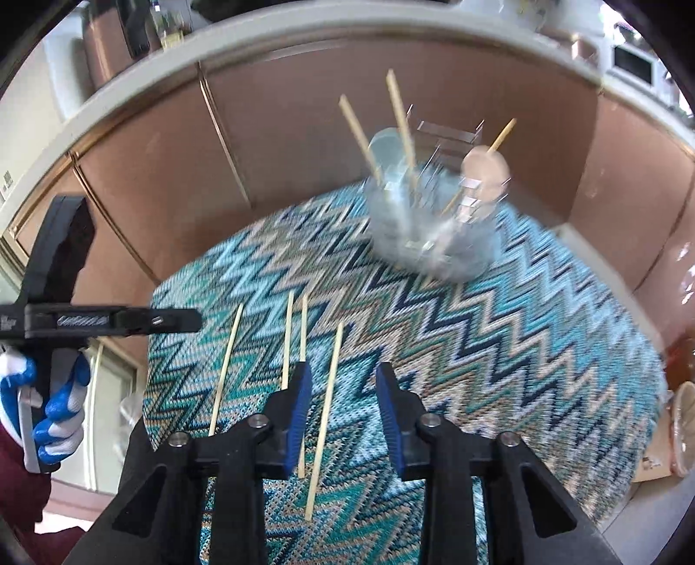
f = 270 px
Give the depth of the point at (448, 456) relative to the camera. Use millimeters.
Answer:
62 millimeters
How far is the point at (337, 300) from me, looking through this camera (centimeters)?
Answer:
29.6 centimeters
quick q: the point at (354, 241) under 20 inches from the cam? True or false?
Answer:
true
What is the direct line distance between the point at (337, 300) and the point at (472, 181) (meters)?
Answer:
0.189 meters
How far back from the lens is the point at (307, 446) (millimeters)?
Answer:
206 millimeters
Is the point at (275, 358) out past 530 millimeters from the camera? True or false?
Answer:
false
